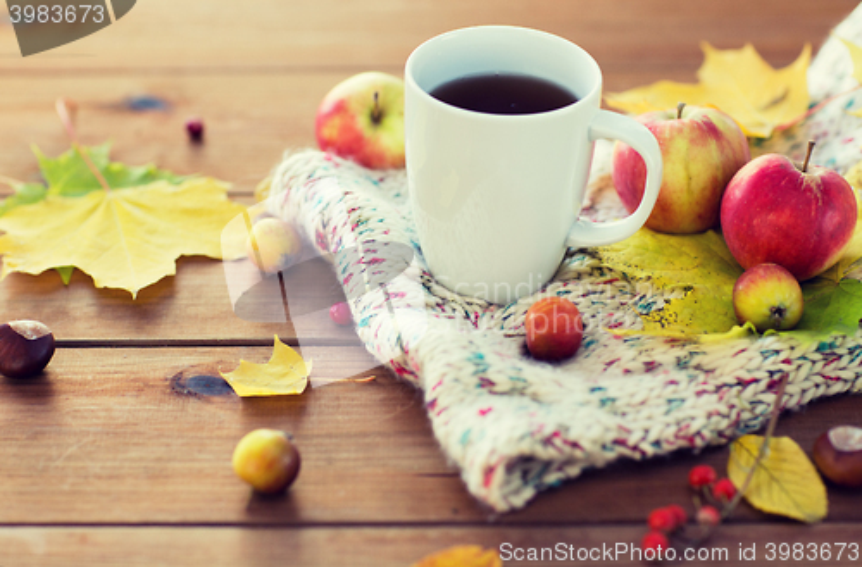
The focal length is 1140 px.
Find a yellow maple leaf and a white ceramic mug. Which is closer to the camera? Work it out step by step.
Yellow maple leaf: at (731, 90), depth ≈ 64.1 cm
White ceramic mug: at (509, 164), depth ≈ 47.5 cm
Depths: 47.5 < 64.1
Closer: white ceramic mug
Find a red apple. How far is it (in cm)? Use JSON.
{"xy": [788, 214], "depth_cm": 50.1}
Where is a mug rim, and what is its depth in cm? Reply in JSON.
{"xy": [504, 116], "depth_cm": 46.2}
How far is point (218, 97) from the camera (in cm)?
70.0
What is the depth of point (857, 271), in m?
0.51
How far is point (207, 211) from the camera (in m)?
0.59
